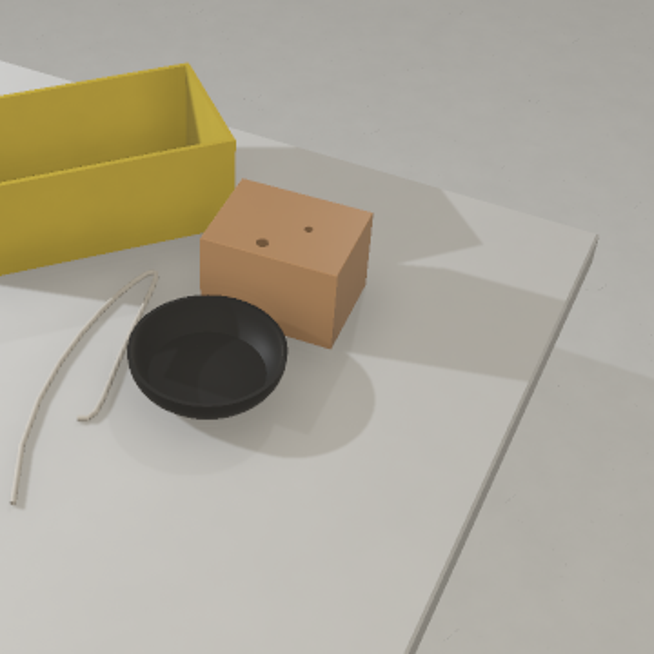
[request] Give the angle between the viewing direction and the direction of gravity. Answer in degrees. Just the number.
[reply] 47
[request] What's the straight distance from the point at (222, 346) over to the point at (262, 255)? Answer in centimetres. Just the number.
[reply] 6.9
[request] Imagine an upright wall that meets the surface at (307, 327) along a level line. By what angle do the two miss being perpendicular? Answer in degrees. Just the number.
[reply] 90
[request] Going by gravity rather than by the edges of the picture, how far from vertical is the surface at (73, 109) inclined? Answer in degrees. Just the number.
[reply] 0
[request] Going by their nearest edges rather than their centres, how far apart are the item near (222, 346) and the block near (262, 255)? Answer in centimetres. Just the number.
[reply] 0.5
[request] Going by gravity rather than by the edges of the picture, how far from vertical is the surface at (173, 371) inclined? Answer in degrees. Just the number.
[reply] 90
